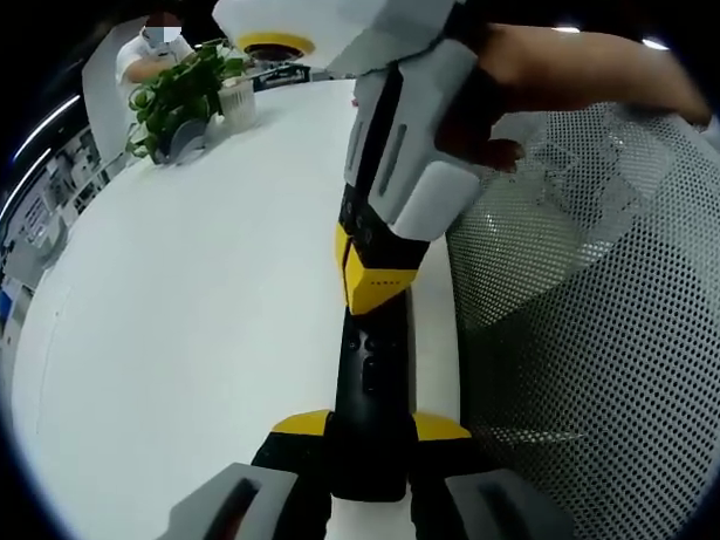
Input: Can you see whether the black remote control @ <371, 398> or the point at <338, 124> is farther from the camera?
Output: The point at <338, 124>.
Input: Range to the point at <272, 423>?
Output: Approximately 11.6 cm.
Input: What's the depth to the point at <282, 346>?
Output: Approximately 14.8 cm.
Input: Find the depth of the point at <409, 225>.
Output: Approximately 8.0 cm.
Input: How far would I have to move to get from the point at <293, 285> to the black remote control @ <371, 398> in a straight line?
Output: Approximately 10.4 cm.
Input: Quick one: how much further out is the point at <293, 285> than the point at <371, 278>?
Output: Approximately 7.2 cm.
